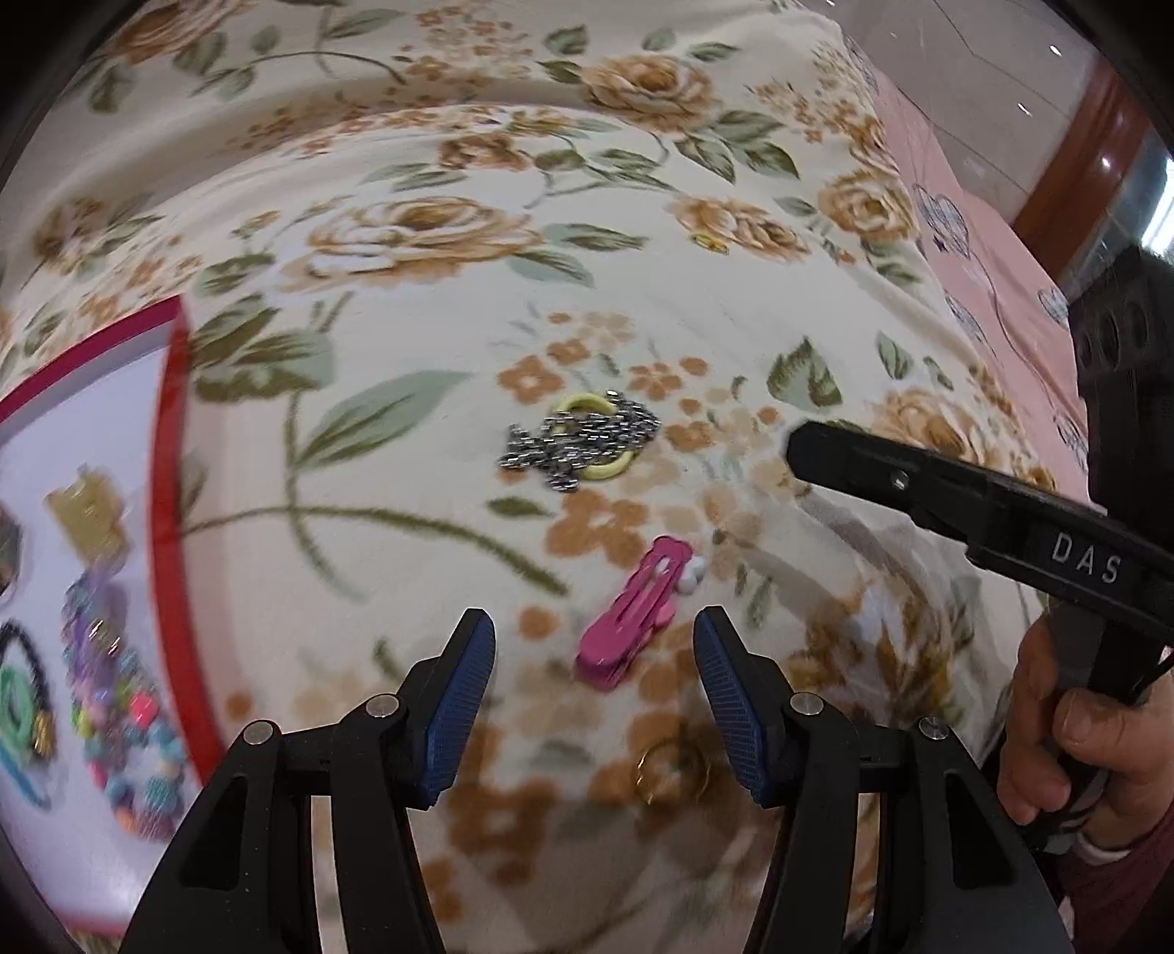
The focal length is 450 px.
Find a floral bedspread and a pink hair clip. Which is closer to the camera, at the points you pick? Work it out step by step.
Floral bedspread: at (417, 223), depth ~ 23.4 cm
Pink hair clip: at (642, 610), depth ~ 14.0 cm
Depths: 14.0 < 23.4
Closer to the camera: pink hair clip
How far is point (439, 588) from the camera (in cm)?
14.0
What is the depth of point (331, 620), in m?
0.12
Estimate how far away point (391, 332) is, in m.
0.19
